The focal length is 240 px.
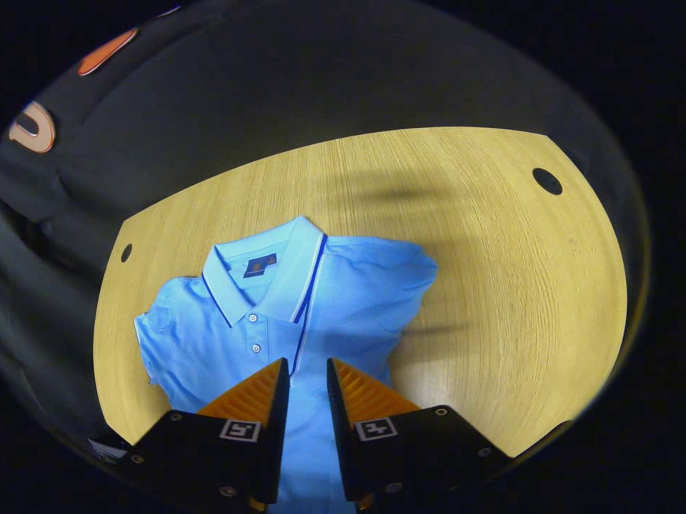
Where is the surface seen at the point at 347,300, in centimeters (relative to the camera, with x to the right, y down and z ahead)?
(0.5, 4.6, 20.8)

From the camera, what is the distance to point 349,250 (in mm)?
232

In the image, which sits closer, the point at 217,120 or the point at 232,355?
the point at 232,355

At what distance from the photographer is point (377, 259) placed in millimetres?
223

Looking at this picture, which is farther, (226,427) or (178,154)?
(178,154)

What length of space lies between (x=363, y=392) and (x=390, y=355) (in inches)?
3.69

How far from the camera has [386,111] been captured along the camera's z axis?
25.4cm

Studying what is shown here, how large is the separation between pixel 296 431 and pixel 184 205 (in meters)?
0.45

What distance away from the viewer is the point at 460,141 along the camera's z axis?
259mm

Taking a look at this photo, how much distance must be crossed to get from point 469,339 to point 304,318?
0.16m

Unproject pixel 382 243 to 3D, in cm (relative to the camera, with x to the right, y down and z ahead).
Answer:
(4.0, -1.6, 22.8)

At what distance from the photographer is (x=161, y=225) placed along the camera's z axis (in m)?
0.35

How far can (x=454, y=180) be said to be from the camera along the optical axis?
239mm

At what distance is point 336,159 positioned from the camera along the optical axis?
0.29m

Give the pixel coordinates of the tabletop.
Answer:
(508,285)

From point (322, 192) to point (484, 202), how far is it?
7.78 inches

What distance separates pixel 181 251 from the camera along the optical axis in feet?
0.99
